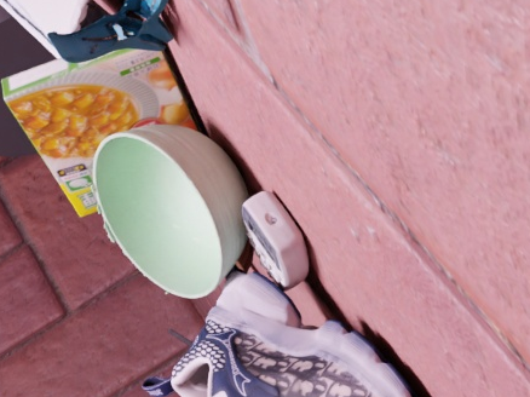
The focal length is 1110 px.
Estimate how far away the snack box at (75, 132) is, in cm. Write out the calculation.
Edge pixels: (8, 76), (97, 213)
Actual size across the line of sight ≈ 13.8 cm
Size in the image = √((97 − 8)² + (213 − 76)²) = 163 px
Distance = focal length × actual size ÷ size in the image = 1110 × 13.8 ÷ 163 = 94.0 cm
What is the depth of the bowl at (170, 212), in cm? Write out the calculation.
Edge pixels: (177, 125), (177, 296)
Actual size across the line of sight ≈ 14.1 cm
Size in the image = 296 − 125 = 171 px
Distance = focal length × actual size ÷ size in the image = 1110 × 14.1 ÷ 171 = 91.5 cm
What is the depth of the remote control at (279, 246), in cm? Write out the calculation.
Edge pixels: (253, 194), (300, 284)
Actual size across the line of sight ≈ 7.7 cm
Size in the image = √((300 − 253)² + (284 − 194)²) = 102 px
Distance = focal length × actual size ÷ size in the image = 1110 × 7.7 ÷ 102 = 83.8 cm
